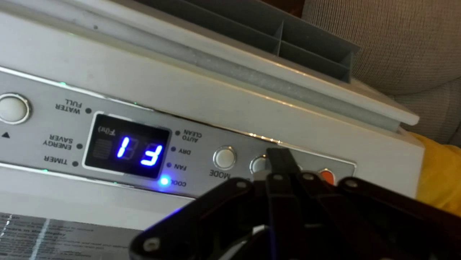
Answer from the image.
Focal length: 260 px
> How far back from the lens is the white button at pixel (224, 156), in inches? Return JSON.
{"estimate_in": 6.6}
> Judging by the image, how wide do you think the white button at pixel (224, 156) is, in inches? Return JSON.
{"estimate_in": 0.6}
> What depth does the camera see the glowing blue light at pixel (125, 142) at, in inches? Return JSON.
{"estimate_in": 6.0}
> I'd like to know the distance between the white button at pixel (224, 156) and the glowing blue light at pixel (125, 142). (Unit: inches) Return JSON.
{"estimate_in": 2.3}
